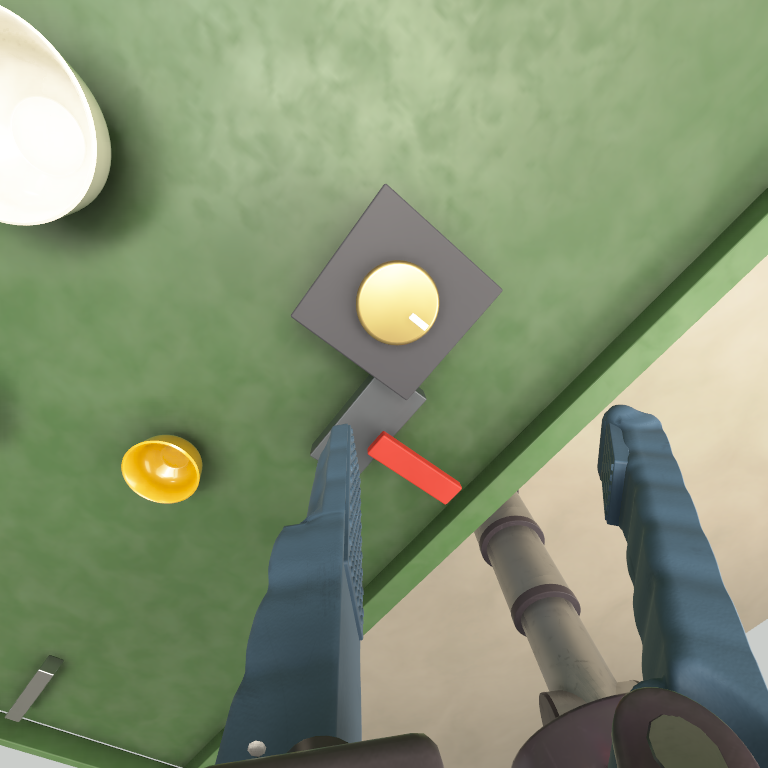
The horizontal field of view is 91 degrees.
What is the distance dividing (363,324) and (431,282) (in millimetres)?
65

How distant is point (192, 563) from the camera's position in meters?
0.51

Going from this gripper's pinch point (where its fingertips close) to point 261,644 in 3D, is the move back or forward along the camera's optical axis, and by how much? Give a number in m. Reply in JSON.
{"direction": "back", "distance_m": 0.113}

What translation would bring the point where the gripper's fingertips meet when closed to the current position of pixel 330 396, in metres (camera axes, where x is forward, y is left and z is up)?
(0.229, 0.046, 0.022)

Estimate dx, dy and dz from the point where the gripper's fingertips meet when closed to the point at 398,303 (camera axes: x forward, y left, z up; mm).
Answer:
(110, -26, 102)

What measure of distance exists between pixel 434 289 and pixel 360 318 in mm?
65

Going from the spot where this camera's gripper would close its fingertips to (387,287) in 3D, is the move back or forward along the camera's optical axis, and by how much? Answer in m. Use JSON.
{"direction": "forward", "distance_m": 0.105}

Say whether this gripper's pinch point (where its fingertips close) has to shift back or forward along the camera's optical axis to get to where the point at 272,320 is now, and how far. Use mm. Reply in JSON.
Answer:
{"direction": "forward", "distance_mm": 194}

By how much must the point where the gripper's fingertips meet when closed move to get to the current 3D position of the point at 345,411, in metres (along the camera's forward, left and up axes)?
(0.197, 0.026, 0.007)

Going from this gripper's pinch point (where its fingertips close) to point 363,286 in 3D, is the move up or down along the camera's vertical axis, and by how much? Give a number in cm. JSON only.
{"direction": "up", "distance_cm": 11.5}

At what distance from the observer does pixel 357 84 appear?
325 mm

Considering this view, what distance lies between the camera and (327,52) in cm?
31.6

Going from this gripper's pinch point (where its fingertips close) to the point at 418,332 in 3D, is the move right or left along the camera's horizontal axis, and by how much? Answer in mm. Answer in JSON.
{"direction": "right", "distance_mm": 44}

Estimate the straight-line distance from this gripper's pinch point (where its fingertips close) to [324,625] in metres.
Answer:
0.11

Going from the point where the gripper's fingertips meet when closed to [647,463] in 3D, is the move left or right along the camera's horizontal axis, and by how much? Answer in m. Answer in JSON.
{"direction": "right", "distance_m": 0.110}

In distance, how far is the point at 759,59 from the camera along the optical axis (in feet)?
1.10

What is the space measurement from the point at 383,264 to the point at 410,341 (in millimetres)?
67

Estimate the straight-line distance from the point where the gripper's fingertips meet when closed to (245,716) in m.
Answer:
0.13

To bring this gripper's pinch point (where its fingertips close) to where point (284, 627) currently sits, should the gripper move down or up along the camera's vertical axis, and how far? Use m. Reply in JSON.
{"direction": "down", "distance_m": 0.022}

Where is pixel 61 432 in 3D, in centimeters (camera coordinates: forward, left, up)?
(42.6, 36.4, -5.5)
